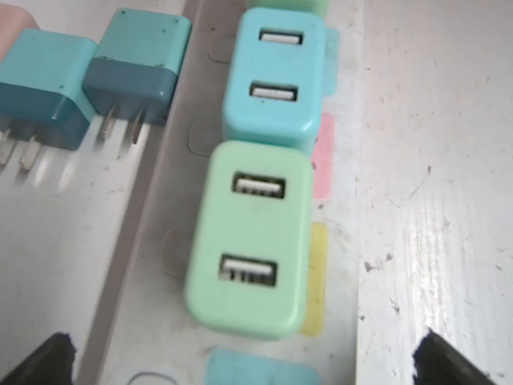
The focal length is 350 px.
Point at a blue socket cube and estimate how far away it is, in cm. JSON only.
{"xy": [273, 96], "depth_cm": 9.2}
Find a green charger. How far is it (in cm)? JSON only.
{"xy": [249, 258], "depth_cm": 7.6}
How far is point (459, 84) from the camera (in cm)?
18.1
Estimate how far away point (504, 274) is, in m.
0.144
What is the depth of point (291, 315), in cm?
7.2
